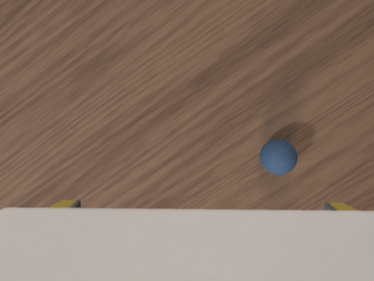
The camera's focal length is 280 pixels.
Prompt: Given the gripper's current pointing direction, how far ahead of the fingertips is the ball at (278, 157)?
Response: about 0.160 m

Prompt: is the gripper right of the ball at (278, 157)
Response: no

